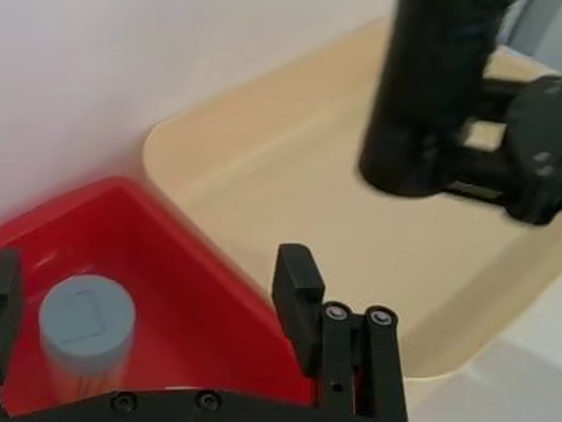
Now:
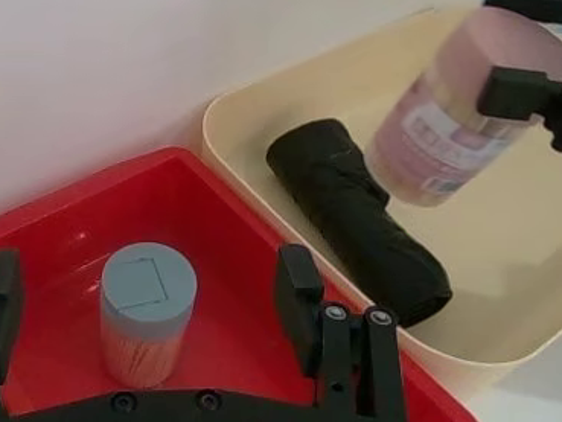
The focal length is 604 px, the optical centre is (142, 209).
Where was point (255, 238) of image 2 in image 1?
[194, 264]
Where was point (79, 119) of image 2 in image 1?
[16, 155]
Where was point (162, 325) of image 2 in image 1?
[102, 357]
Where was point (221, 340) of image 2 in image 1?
[168, 366]
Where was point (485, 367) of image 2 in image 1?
[415, 381]
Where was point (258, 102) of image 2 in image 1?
[197, 128]
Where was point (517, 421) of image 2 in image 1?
out of view
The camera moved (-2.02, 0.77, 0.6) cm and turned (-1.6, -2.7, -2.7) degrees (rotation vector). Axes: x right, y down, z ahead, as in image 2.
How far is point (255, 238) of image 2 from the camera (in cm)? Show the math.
In image 1: (194, 264)
Lens distortion: small
Corrected for the turn = (194, 264) rotated by (1.6, 2.7, 2.7) degrees = (220, 250)
Parallax in x = 220 − 255 = -35 px
Pixels from centre = 220 − 142 = 78 px
Depth = (focal length × move right − pixels from centre × move ahead) ÷ parallax = (604 × (-2.02) − 78 × 0.6) ÷ (-35) = (-1220.08 − 46.8) ÷ (-35) = -1266.88 ÷ (-35) = 36.2 cm
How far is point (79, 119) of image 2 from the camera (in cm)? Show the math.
In image 1: (16, 155)
Lens distortion: small
Corrected for the turn = (16, 155) rotated by (1.6, 2.7, 2.7) degrees = (48, 133)
Parallax in x = 48 − 79 = -31 px
Pixels from centre = 48 − 142 = -94 px
Depth = (focal length × move right − pixels from centre × move ahead) ÷ parallax = (604 × (-2.02) − (-94) × 0.6) ÷ (-31) = (-1220.08 − (-56.4)) ÷ (-31) = -1163.68 ÷ (-31) = 37.5 cm
